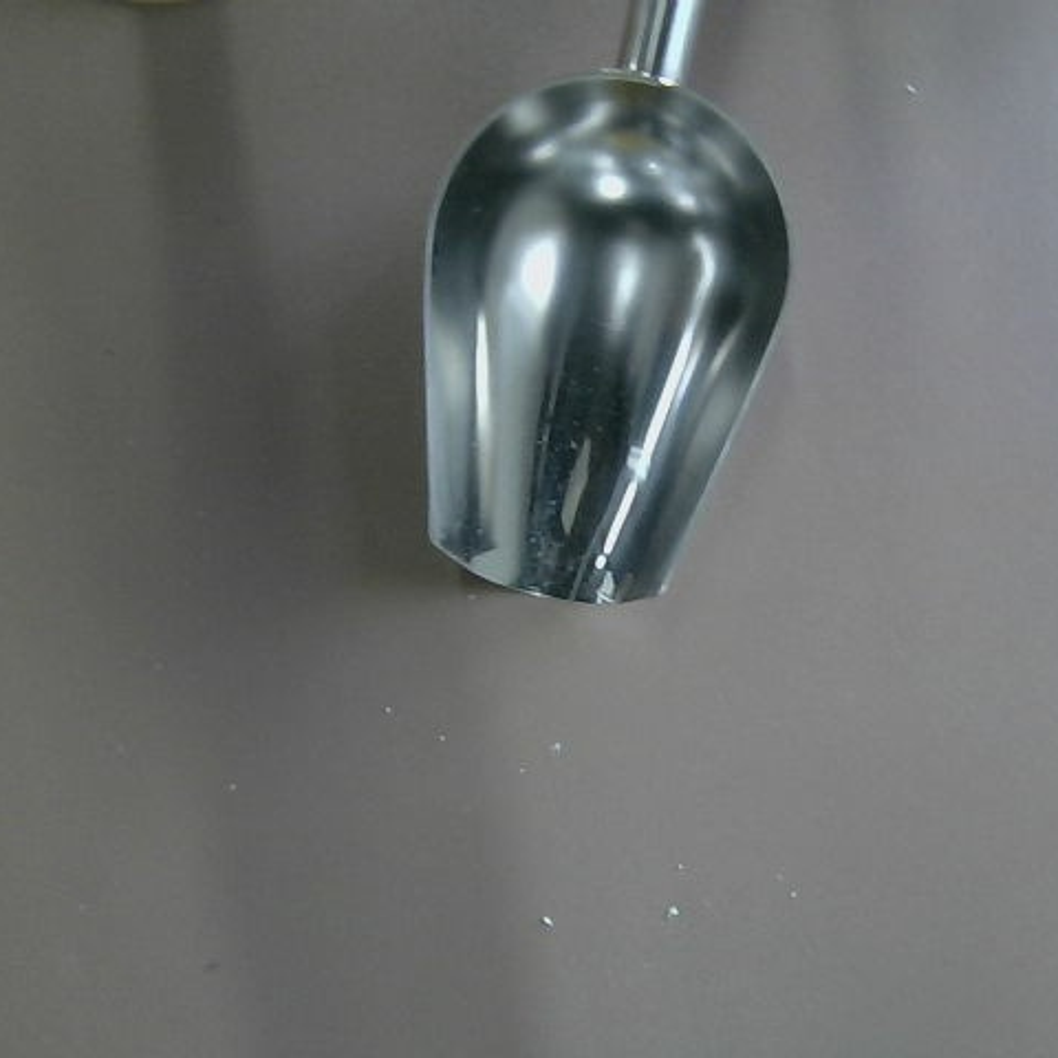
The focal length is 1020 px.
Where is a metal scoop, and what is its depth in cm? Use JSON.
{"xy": [609, 241], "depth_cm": 28.2}
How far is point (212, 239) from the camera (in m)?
0.308
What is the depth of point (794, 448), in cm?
31.2
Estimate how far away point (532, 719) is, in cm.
31.7
